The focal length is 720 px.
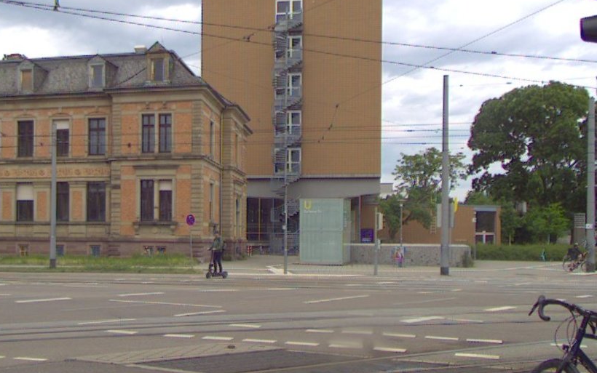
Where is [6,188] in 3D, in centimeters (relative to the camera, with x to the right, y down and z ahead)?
(-1993, 3, 4679)

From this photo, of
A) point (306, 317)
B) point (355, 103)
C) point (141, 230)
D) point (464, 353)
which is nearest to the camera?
point (464, 353)

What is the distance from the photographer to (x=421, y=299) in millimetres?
17649

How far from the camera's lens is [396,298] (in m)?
18.0

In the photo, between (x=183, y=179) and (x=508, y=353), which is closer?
(x=508, y=353)

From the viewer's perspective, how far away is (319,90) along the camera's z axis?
73.0m

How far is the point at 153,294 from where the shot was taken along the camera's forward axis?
54.5ft

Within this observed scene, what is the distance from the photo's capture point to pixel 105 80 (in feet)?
149

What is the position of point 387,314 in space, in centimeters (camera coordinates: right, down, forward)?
(169, 242, 1446)

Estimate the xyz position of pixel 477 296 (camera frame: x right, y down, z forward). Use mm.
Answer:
(4368, 2671, 18828)

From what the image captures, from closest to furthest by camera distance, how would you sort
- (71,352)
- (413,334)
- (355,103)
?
(71,352), (413,334), (355,103)

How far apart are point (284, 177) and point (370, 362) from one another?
64292 millimetres

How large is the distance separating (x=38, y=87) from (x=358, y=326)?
39.9 m

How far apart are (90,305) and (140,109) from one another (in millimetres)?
32971

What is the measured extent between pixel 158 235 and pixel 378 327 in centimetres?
3442

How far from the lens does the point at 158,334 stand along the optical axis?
10.3 m

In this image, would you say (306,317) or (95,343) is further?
(306,317)

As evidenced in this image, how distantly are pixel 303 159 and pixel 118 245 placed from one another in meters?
30.7

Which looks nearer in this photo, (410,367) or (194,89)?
(410,367)

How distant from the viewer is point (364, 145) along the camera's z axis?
72.5 meters

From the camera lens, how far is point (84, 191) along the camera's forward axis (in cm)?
4686

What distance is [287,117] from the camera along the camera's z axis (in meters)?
73.3

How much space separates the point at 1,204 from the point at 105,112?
376 inches
